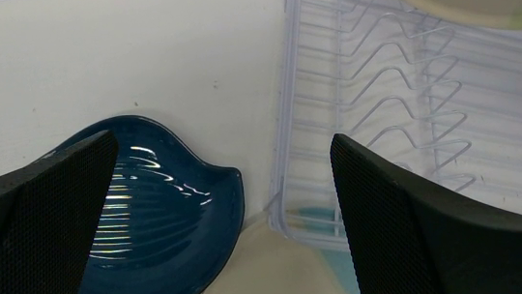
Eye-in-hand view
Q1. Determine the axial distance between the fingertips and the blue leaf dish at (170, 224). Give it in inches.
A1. 1.4 in in the pointing direction.

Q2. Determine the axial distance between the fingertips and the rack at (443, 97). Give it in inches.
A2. 7.7 in in the pointing direction.

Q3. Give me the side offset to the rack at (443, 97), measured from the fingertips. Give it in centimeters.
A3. Roughly 24.3 cm right.

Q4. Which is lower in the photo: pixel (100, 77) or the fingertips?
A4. The fingertips are lower in the photo.

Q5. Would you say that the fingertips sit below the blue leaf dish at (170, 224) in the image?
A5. No.

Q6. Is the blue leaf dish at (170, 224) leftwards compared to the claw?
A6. Yes

